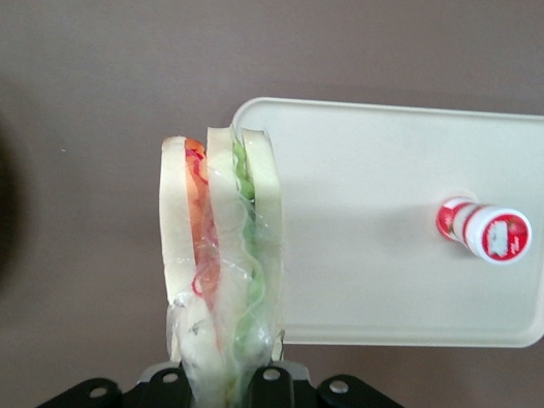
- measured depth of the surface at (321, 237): 438 millimeters
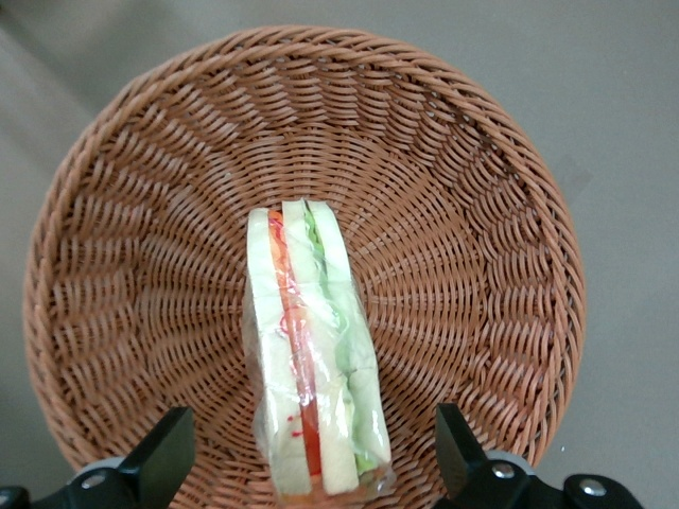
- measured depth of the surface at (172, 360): 257 millimeters
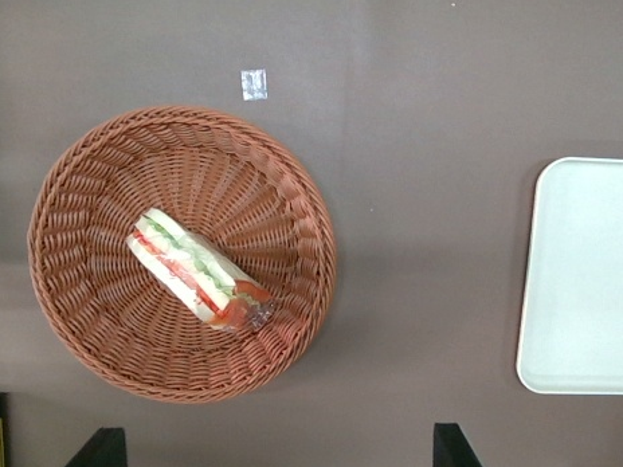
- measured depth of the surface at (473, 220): 558 millimeters
